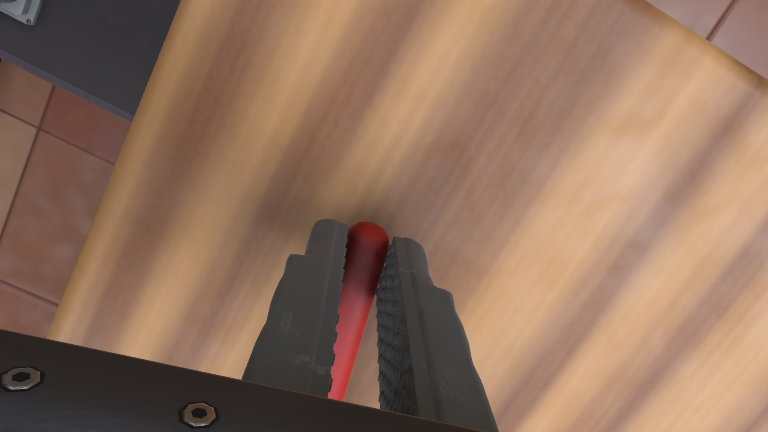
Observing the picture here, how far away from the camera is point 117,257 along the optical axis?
203 millimetres

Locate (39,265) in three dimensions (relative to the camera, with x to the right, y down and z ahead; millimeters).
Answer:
(-661, 95, 1010)

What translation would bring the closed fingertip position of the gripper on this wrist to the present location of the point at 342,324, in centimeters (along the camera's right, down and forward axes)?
(-0.7, 2.3, 0.1)

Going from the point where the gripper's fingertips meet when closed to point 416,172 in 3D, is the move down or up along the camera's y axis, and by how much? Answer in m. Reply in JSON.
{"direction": "up", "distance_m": 0.032}

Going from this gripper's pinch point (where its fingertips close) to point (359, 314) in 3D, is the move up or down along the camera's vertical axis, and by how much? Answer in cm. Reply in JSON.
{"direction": "down", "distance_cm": 1.9}

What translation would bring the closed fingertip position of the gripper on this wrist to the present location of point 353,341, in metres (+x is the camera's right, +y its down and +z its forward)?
(-0.003, 0.029, 0.004)

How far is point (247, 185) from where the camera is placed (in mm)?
196

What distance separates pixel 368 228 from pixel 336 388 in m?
0.06

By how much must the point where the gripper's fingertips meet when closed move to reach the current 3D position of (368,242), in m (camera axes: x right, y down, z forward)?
(0.002, -0.007, -0.008)

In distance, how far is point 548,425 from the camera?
233mm

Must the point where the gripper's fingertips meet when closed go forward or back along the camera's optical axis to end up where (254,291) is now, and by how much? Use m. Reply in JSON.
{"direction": "forward", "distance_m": 0.024}

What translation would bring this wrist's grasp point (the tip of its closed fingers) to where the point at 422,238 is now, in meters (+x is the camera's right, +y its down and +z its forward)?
(0.023, -0.007, 0.019)

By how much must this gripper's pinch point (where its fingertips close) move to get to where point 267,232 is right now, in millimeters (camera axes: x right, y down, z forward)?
(-37, -9, 17)

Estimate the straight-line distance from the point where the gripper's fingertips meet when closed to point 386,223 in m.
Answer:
0.02

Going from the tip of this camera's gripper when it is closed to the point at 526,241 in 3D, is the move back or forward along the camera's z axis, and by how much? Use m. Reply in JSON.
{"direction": "forward", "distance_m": 0.021}

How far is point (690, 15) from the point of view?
90.5 cm

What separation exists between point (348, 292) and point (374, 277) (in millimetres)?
10

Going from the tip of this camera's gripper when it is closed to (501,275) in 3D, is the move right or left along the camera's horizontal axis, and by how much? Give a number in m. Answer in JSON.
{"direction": "right", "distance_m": 0.054}

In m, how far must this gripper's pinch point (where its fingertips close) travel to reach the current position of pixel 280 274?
0.04
